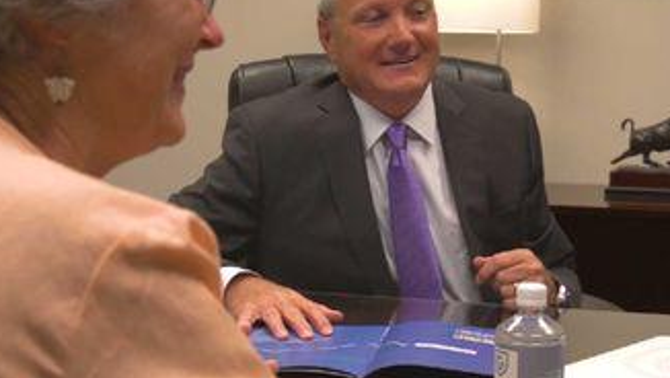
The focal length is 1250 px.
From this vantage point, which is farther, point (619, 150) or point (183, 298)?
point (619, 150)

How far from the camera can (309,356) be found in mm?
1698

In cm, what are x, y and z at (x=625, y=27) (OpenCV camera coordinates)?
(92, -51, 390)

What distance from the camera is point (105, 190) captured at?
0.89 metres

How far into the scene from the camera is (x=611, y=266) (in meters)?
3.41

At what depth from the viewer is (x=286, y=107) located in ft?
8.44

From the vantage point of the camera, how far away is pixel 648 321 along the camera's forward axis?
199cm

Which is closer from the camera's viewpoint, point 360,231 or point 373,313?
point 373,313

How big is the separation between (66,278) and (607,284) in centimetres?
277

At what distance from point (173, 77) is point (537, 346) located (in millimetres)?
546

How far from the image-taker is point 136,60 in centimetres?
114

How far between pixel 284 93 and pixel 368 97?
0.64 ft

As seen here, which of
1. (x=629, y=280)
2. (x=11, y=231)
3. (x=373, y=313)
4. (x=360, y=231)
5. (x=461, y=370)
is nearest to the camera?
(x=11, y=231)

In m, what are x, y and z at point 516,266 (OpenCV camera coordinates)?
(0.30, 0.13, 2.07)

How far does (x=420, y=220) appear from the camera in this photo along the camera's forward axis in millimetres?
2386

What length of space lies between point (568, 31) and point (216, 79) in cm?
122

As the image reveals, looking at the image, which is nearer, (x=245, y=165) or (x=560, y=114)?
(x=245, y=165)

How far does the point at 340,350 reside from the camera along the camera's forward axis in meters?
1.73

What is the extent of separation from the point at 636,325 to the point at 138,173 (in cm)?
274

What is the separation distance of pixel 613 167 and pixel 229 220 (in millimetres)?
1652

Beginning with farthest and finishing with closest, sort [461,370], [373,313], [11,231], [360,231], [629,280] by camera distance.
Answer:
[629,280] > [360,231] > [373,313] > [461,370] > [11,231]

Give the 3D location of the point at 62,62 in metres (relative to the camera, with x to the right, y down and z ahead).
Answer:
(-0.24, -0.11, 1.10)

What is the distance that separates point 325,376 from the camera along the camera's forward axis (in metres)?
1.63
